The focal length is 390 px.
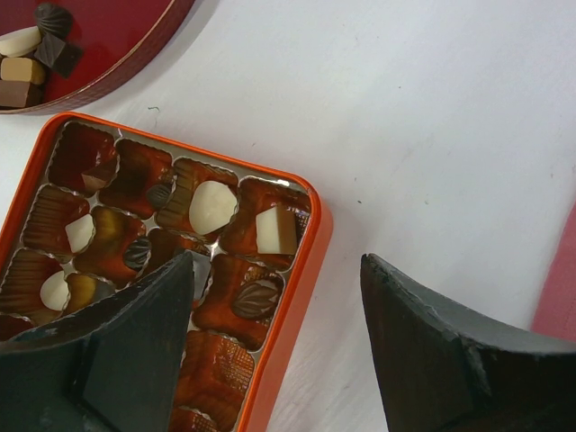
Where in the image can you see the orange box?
[296, 302]

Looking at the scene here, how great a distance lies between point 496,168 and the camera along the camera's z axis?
0.227m

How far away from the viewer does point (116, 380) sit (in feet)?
0.253

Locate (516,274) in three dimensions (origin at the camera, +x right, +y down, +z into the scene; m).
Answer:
(0.126, 0.032, 0.217)

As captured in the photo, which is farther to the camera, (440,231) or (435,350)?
(440,231)

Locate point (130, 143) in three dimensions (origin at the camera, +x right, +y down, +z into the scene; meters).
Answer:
(-0.096, -0.044, 0.235)

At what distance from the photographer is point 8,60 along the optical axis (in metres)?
0.298

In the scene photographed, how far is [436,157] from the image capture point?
0.236m

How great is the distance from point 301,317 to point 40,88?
0.889 feet

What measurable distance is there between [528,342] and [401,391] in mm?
41

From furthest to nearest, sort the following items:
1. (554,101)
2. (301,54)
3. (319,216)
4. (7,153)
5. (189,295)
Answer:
1. (7,153)
2. (301,54)
3. (554,101)
4. (319,216)
5. (189,295)

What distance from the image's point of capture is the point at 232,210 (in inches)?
9.17

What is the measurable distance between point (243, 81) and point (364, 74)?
0.083m

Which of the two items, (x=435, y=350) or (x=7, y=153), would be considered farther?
(x=7, y=153)

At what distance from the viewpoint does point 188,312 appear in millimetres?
136

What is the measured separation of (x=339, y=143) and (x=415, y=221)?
68 millimetres

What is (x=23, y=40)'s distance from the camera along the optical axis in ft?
0.972

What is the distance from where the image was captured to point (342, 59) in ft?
0.849
